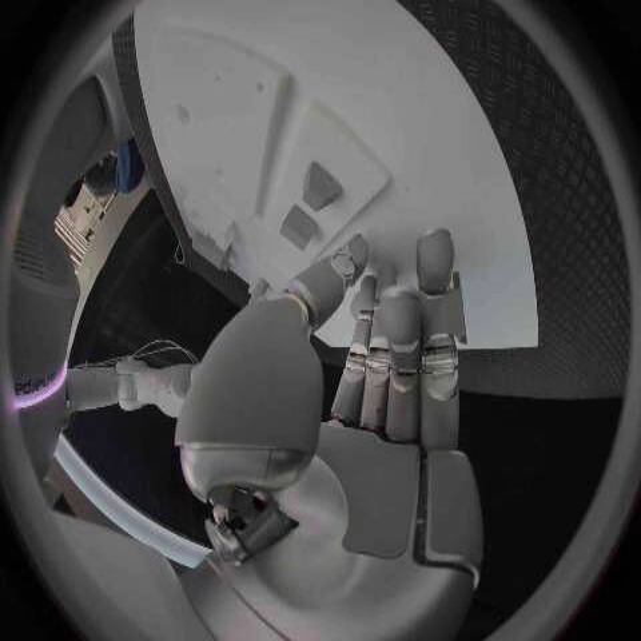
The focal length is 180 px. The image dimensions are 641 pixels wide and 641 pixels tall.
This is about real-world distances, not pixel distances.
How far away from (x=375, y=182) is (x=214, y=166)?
13.2 centimetres

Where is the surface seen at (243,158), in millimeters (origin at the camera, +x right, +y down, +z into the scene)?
(-55, -90, 100)

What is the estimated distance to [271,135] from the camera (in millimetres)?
81

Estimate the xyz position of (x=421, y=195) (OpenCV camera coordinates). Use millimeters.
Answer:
(51, -52, 78)

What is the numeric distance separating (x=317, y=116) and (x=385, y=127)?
0.104 feet

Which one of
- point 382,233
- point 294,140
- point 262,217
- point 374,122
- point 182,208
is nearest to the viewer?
point 374,122

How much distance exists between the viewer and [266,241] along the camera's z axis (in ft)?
0.606

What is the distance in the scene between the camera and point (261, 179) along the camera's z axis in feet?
0.364

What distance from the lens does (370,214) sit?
0.105 meters

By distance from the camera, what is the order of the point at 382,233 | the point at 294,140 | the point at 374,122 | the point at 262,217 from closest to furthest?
the point at 374,122 < the point at 294,140 < the point at 382,233 < the point at 262,217

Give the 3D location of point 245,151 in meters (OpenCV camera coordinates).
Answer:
(-0.053, -0.090, 0.096)

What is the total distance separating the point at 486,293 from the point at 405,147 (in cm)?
9.5

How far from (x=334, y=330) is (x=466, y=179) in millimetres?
278

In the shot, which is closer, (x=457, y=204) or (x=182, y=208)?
(x=457, y=204)

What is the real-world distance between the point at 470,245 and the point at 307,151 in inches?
3.94

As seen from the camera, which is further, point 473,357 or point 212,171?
point 473,357

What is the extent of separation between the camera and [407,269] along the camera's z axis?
122 mm

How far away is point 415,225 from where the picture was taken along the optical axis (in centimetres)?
9.3

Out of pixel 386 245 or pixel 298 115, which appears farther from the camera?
pixel 386 245

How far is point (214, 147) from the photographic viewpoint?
9.9 cm

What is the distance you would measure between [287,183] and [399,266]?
9.1cm

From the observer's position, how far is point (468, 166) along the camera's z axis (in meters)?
0.054

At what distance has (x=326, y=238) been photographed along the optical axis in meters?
0.131
